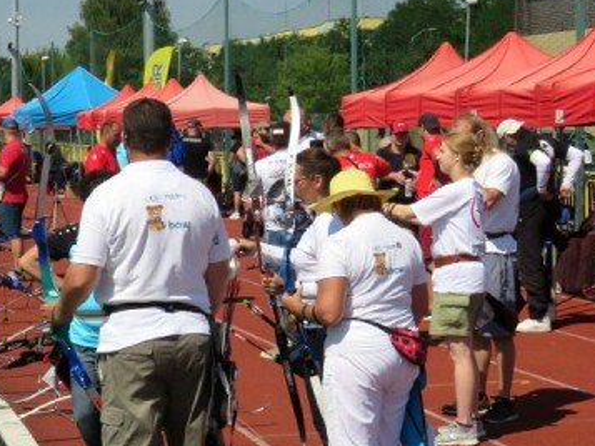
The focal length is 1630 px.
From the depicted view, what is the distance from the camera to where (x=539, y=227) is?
16.0m

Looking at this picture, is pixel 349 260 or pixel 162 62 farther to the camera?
pixel 162 62

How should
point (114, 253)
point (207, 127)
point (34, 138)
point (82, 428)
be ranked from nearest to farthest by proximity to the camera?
point (114, 253), point (82, 428), point (207, 127), point (34, 138)

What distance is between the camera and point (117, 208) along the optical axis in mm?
6199

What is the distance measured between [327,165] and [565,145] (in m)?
11.1

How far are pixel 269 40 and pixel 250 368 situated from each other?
25075mm

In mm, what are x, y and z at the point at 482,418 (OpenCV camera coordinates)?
(1172, 1245, 10474)

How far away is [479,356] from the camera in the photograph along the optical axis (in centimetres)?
1025

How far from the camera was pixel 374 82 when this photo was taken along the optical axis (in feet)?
111

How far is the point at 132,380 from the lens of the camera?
20.4 ft

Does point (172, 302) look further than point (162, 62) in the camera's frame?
No

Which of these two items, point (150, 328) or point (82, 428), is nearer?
point (150, 328)

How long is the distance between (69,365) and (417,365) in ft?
6.83

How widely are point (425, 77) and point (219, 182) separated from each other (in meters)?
12.6

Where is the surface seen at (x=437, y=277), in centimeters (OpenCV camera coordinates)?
(80, 31, 950)

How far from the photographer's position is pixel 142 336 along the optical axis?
624 centimetres

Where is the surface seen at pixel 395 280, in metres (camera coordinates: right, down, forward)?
(0.41, 0.24, 6.85)

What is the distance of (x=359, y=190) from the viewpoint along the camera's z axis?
689 cm

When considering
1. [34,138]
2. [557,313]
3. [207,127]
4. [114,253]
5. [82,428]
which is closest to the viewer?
[114,253]

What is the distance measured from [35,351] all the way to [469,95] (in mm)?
7607

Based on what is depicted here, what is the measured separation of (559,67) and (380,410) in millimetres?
12419

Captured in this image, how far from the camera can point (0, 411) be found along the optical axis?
10747 millimetres

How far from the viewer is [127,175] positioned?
20.6ft
